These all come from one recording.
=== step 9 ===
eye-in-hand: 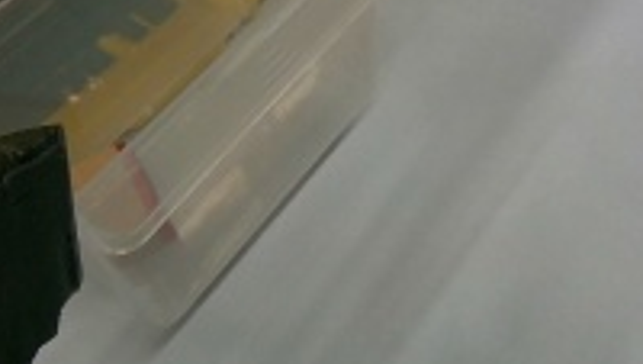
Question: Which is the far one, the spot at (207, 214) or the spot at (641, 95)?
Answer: spot at (641, 95)

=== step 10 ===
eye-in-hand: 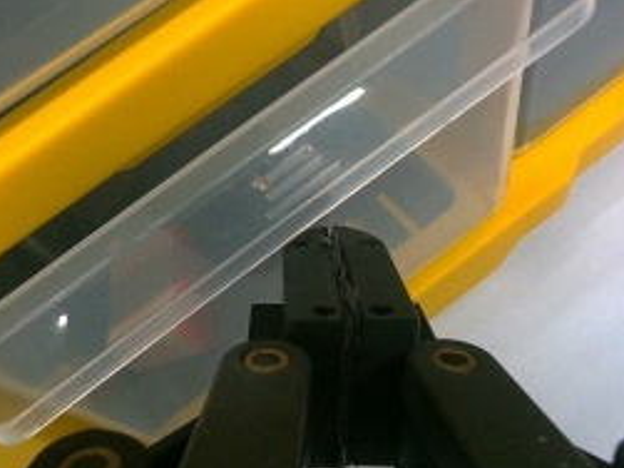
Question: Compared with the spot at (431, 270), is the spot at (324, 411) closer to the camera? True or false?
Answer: True

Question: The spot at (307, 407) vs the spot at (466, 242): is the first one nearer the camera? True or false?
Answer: True

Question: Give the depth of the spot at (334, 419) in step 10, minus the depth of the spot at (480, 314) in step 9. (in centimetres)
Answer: -15.3

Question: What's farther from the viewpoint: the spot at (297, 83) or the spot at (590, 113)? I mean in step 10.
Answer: spot at (590, 113)

